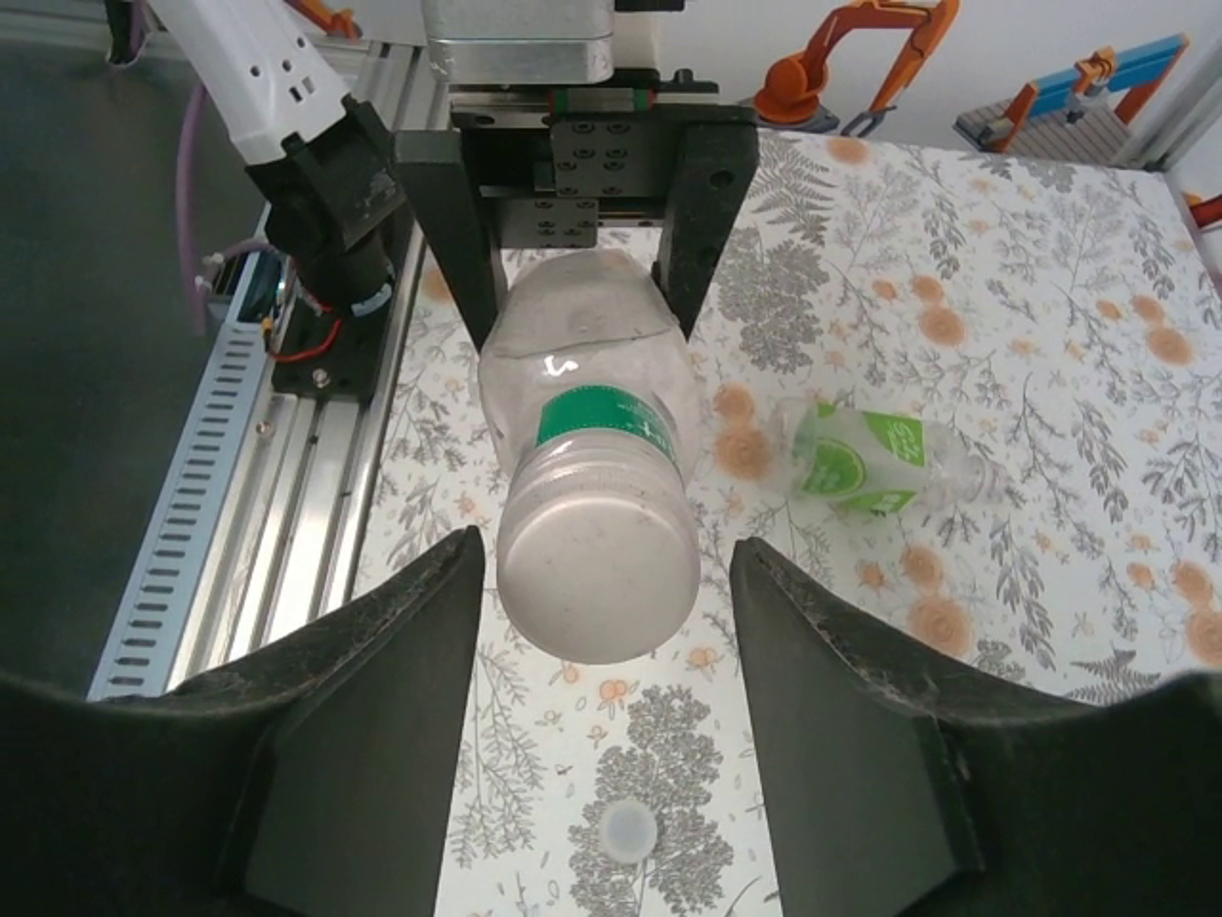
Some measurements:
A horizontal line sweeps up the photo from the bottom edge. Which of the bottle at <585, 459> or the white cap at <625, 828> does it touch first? the white cap
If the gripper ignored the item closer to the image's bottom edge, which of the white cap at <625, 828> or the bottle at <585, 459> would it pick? the bottle
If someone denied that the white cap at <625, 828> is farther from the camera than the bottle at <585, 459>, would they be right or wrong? wrong
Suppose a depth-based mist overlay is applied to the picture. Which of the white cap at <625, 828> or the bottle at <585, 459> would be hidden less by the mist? the bottle
